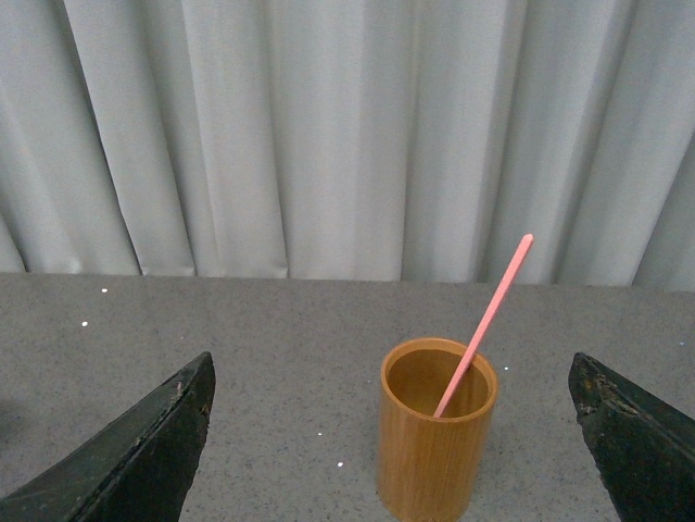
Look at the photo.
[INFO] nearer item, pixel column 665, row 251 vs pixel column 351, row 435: Pixel column 351, row 435.
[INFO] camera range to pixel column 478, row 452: 30.8cm.
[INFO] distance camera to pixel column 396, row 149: 55.5cm.
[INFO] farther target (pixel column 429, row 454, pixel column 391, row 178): Pixel column 391, row 178.
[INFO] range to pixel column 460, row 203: 59.9cm.
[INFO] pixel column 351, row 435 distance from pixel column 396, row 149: 34.8cm.
